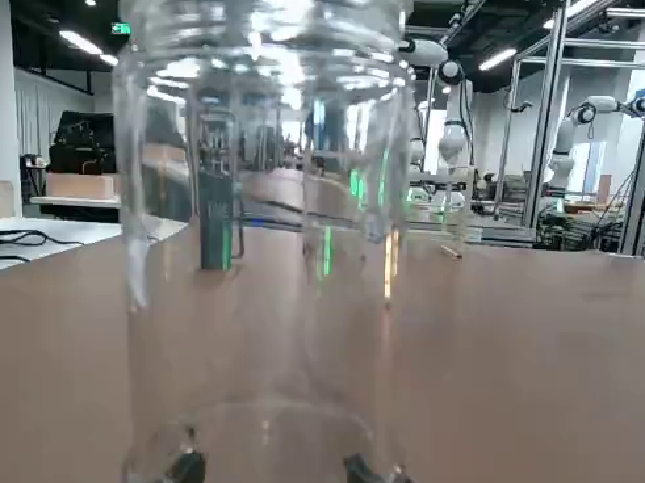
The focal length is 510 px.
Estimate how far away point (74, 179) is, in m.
2.156
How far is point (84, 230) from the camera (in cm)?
111.5
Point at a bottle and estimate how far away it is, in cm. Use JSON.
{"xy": [266, 88], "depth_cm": 8.3}
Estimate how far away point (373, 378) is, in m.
0.100
